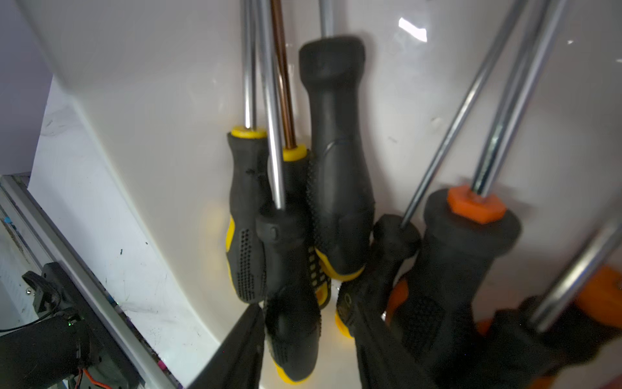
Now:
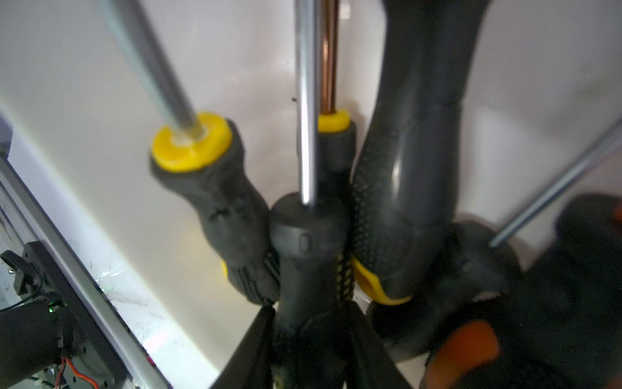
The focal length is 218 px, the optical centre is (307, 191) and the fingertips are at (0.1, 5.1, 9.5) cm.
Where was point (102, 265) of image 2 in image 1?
[116, 279]
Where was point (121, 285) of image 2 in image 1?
[135, 296]
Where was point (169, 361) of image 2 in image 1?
[178, 363]
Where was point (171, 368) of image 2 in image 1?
[180, 369]
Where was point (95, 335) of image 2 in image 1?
[110, 345]
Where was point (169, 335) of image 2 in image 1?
[179, 338]
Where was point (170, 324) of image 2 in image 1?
[180, 327]
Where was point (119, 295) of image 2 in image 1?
[133, 306]
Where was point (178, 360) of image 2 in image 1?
[187, 360]
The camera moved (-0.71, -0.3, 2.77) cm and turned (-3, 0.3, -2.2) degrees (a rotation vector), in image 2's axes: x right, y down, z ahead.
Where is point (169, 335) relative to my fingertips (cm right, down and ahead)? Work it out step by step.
In image 1: (179, 338)
Lens distortion: small, but non-square pixels can throw off triangulation
Depth ≈ 17.7 cm
Right of the camera ≈ -11.2 cm
Down from the camera ≈ 11.0 cm
From the fingertips = (right, down, depth) - fingertips = (-11.2, 11.0, 17.7) - (0.1, 5.1, 9.5) = (-11.3, 5.9, 8.2) cm
Between the fingers? no
